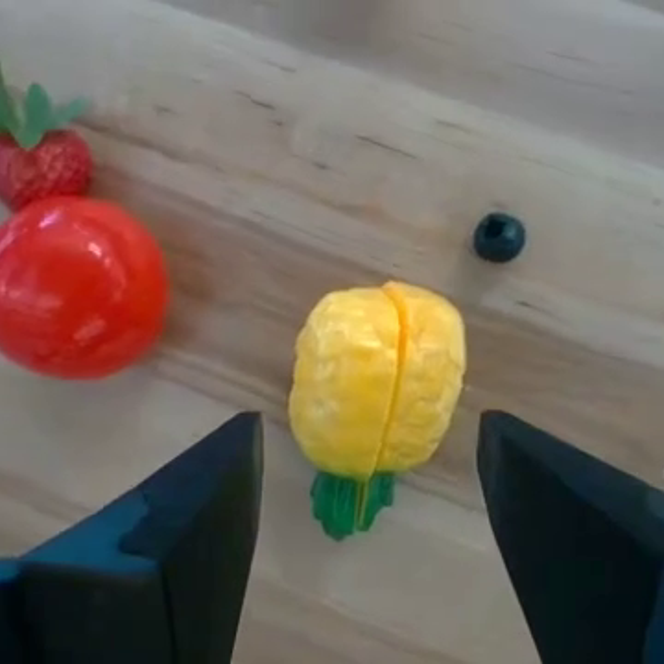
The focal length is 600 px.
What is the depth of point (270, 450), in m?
0.20
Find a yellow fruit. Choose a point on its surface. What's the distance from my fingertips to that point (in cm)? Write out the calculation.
Where the fingertips would meet: pixel (379, 436), depth ≈ 10.9 cm
Yellow fruit: pixel (379, 380), depth ≈ 15.7 cm
Ahead = object depth - fingertip depth = 15.7 - 10.9 = 4.8 cm
Right of the fingertips ≈ 0.5 cm
Down from the fingertips ≈ -0.6 cm
Total distance = √(ahead² + right² + down²) = √(4.8² + 0.5² + (-0.6)²) = 4.9 cm
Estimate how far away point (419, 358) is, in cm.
15.8
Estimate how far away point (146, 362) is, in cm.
20.2
